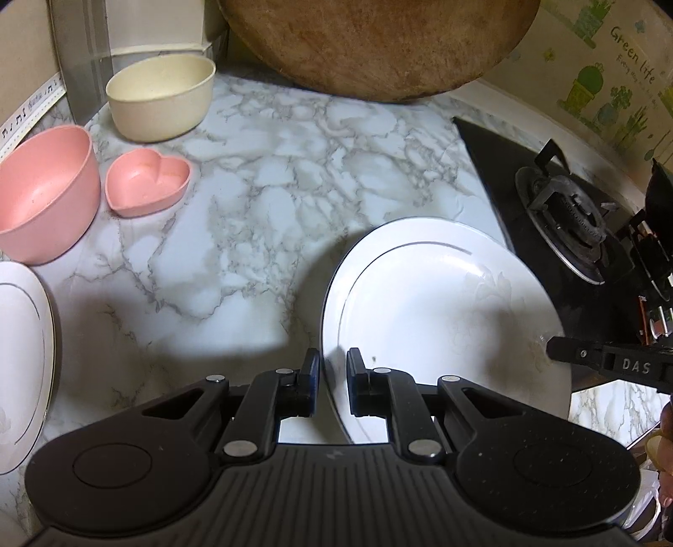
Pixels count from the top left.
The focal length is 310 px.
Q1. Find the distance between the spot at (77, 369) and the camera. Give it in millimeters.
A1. 144 mm

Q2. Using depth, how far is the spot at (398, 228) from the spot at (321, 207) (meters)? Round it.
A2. 0.08 m

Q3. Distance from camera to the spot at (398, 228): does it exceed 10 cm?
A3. yes

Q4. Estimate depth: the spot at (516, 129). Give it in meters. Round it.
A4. 0.50 m

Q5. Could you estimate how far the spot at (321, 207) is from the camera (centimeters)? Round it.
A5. 26 cm

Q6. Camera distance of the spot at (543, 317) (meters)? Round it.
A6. 0.21 m

